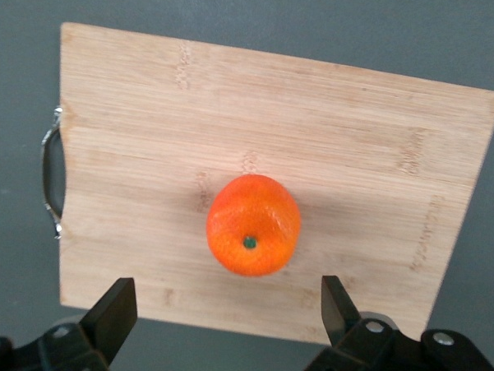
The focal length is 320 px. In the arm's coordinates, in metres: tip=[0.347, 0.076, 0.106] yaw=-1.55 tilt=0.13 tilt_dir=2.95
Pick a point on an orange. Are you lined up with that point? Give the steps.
Orange: at (253, 218)
Spot straight below the gripper: (235, 257)
Gap right in the picture ≈ 0.012 m
Gap up in the picture ≈ 0.027 m
Picture right, in the arm's axes = (cos(yaw), sin(yaw)) = (cos(-1.55), sin(-1.55)) = (0.021, -1.000)
Picture up, in the arm's axes = (-sin(yaw), cos(yaw)) = (1.000, 0.021)
Move = gap right × picture right + gap up × picture up = 0.012 × (0.021, -1.000) + 0.027 × (1.000, 0.021) = (0.027, -0.011) m
Goal = tip + move = (0.347, 0.076) + (0.027, -0.011) = (0.374, 0.065) m
Distance to move = √(0.027² + (-0.011)²) = 0.029 m
Lined up (within 0.02 m)? 0.029 ≥ 0.02, so no
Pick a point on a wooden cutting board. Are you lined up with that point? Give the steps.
Wooden cutting board: at (377, 152)
Spot straight below the gripper: (235, 257)
Gap right in the picture ≈ 0.107 m
Gap up in the picture ≈ 0.060 m
Picture right, in the arm's axes = (cos(yaw), sin(yaw)) = (cos(-1.55), sin(-1.55)) = (0.021, -1.000)
Picture up, in the arm's axes = (-sin(yaw), cos(yaw)) = (1.000, 0.021)
Move = gap right × picture right + gap up × picture up = 0.107 × (0.021, -1.000) + 0.060 × (1.000, 0.021) = (0.062, -0.106) m
Goal = tip + move = (0.347, 0.076) + (0.062, -0.106) = (0.409, -0.030) m
Distance to move = √(0.062² + (-0.106)²) = 0.123 m
Lined up (within 0.02 m)? 0.123 ≥ 0.02, so no
